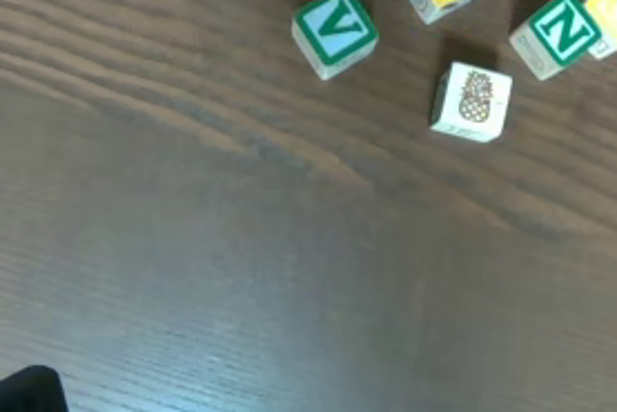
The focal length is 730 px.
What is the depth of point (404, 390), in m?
0.354
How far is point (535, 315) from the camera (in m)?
0.370
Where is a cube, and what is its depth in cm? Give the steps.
Position in the image: (333, 30)
Edge pixels: (314, 0), (354, 64)
Span in pixels = √((354 − 314)² + (64 − 0)²) = 75 px
Real span ≈ 3.5 cm
Depth = focal length × real span ÷ span in pixels = 730 × 3.5 ÷ 75 = 34.1 cm
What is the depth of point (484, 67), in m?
0.379
